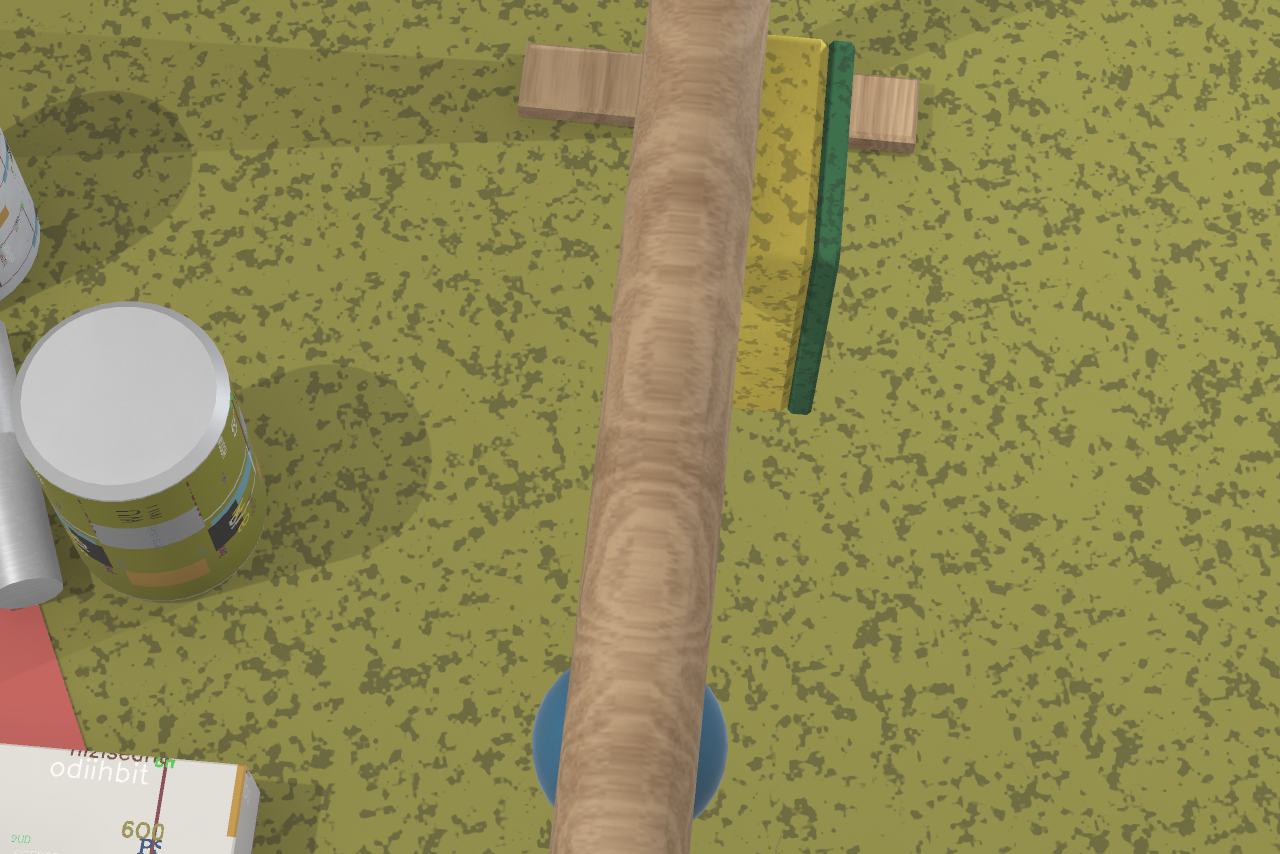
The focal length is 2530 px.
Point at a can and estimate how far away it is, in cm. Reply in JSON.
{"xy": [141, 449], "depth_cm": 84.7}
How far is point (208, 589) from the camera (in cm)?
93.8
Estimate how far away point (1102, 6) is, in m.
1.049
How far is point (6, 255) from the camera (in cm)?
96.2
